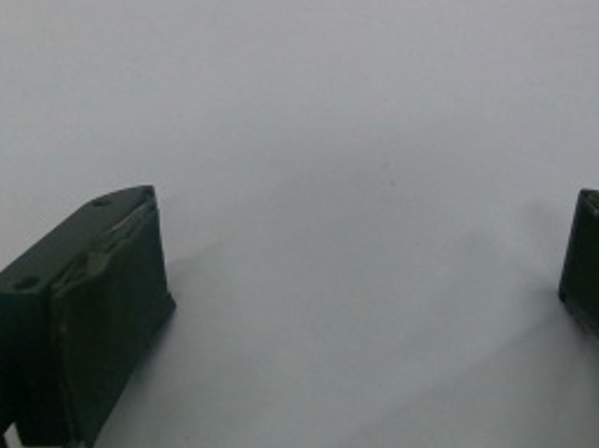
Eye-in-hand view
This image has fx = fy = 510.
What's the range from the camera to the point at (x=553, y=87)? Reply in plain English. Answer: In this image, the depth of the point at (x=553, y=87) is roughly 13.8 cm.
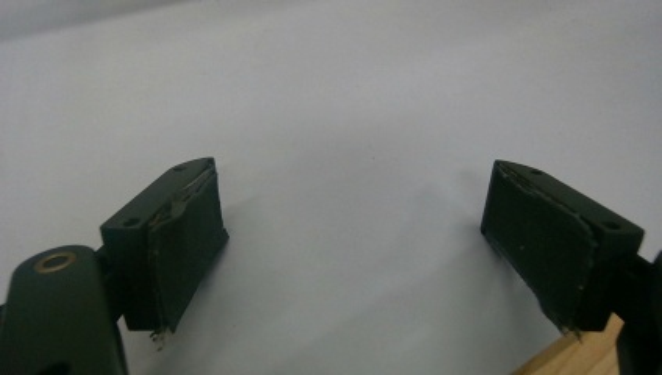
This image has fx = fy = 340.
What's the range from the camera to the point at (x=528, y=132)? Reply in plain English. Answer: In this image, the depth of the point at (x=528, y=132) is roughly 13.0 cm.
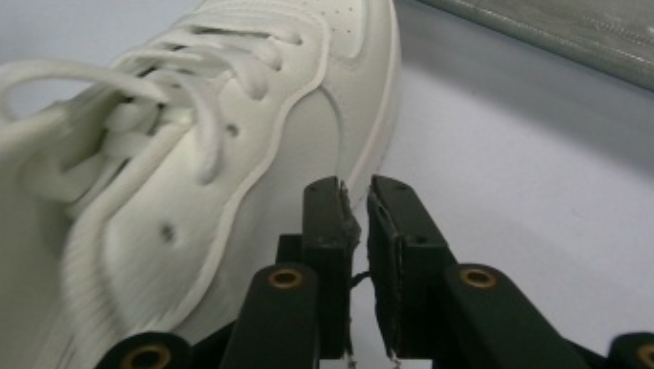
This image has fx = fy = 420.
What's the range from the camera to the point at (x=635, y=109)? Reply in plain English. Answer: In this image, the depth of the point at (x=635, y=109) is roughly 18.4 cm.
